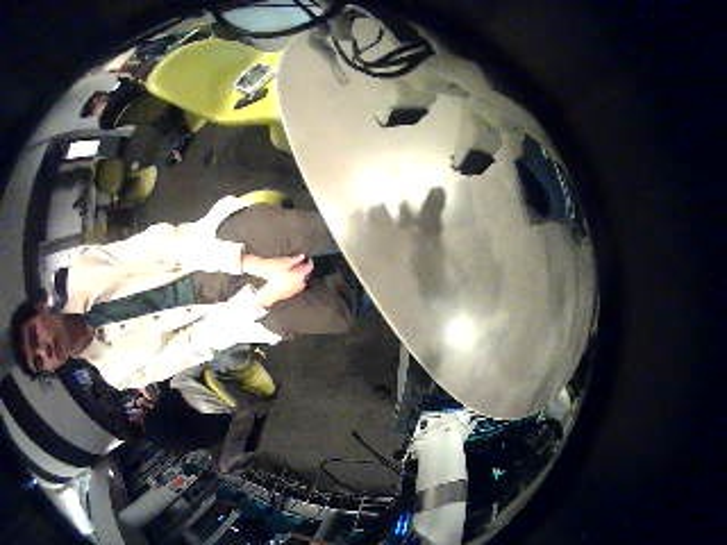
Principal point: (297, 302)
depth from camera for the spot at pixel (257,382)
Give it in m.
1.33 meters

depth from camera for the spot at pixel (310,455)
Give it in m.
1.50 meters

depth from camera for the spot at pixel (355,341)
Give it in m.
1.05 meters

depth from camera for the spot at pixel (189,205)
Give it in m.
1.29 meters

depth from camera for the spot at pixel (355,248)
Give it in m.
0.15 meters

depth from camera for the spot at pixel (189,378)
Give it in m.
1.02 meters

